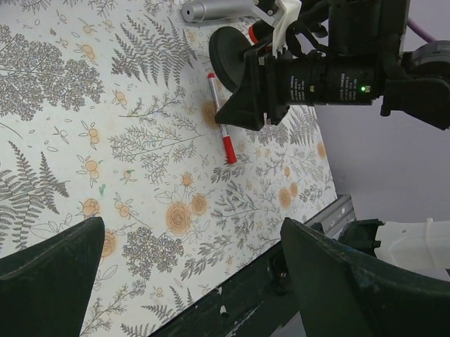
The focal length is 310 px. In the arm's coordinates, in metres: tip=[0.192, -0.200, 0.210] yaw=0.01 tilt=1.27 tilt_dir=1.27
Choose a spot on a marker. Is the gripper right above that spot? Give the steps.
Marker: at (226, 139)
Going straight down, the gripper lands at: (51, 246)
Offset right in the image: about 0.230 m
Offset up in the image: about 0.174 m
Image right, in the arm's axes = (cos(yaw), sin(yaw)) = (cos(0.01), sin(0.01)) = (1.000, 0.010)
Image up, in the arm's axes = (-sin(yaw), cos(yaw)) = (-0.010, 1.000)
Move = offset right * image right + offset up * image up = 0.230 * (1.000, 0.010) + 0.174 * (-0.010, 1.000) = (0.228, 0.176) m
Target = tip + move = (0.192, -0.200) + (0.228, 0.176) = (0.420, -0.024) m
Distance to move = sqrt(0.228^2 + 0.176^2) = 0.288 m
Lined up (within 0.02 m)? 0.288 >= 0.02, so no
